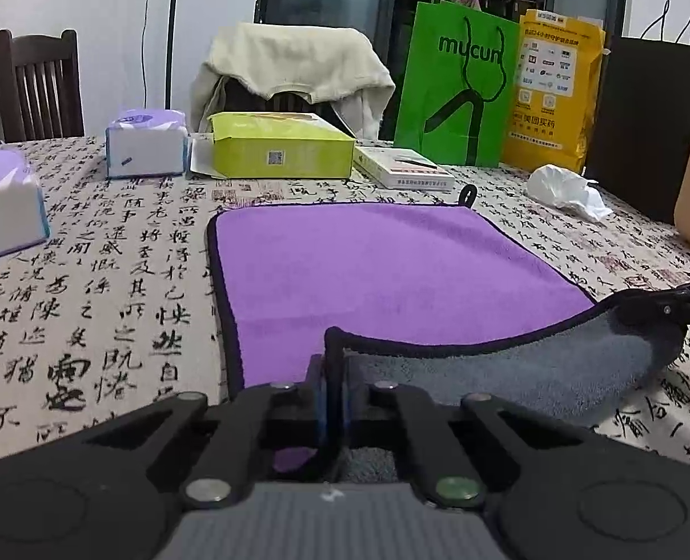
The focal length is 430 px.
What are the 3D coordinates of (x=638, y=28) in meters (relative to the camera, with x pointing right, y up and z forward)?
(2.060, 1.706, 2.049)

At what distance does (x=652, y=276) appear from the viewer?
386 mm

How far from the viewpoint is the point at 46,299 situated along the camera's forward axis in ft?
0.768

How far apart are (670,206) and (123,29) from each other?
1.881 metres

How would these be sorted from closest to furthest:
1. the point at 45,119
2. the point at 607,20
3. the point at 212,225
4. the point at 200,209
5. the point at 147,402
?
1. the point at 147,402
2. the point at 212,225
3. the point at 200,209
4. the point at 45,119
5. the point at 607,20

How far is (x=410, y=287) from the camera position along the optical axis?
0.302 meters

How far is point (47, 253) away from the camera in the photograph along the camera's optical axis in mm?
284

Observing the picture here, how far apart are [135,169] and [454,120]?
0.488 m

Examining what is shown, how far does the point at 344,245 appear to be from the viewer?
346 millimetres

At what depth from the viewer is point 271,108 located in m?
1.352

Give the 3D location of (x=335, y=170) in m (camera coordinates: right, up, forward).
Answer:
(-0.011, 0.135, 0.514)

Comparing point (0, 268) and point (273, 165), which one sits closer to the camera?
point (0, 268)

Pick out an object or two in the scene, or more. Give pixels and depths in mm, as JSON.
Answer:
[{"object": "purple towel", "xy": [382, 273], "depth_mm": 315}, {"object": "printed tablecloth", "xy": [50, 337], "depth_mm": 206}]

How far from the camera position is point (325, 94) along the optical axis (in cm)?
135.2

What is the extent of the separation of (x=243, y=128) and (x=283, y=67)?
0.961 meters

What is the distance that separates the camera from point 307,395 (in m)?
0.101

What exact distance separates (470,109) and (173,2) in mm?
1378

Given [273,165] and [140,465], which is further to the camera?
[273,165]
